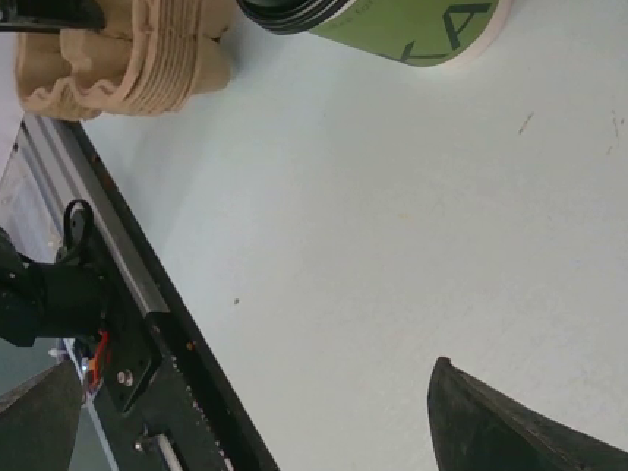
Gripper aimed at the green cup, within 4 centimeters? no
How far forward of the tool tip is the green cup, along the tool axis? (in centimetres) 17.0
